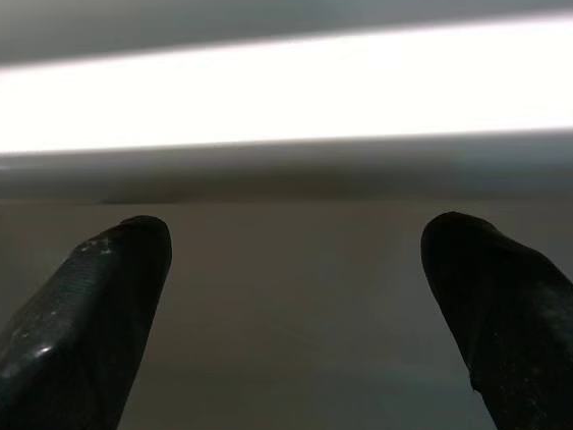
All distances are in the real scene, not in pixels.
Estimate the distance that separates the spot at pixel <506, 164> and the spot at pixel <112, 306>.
7.2 cm
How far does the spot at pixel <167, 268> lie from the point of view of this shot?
8.9 cm
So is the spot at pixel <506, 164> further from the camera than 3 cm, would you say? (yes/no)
yes
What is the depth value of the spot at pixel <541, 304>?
6.5 cm
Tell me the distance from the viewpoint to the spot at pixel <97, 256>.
6.6 cm
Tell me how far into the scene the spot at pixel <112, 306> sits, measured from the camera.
6.6 cm
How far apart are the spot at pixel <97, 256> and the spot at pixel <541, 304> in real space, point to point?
7.1 cm
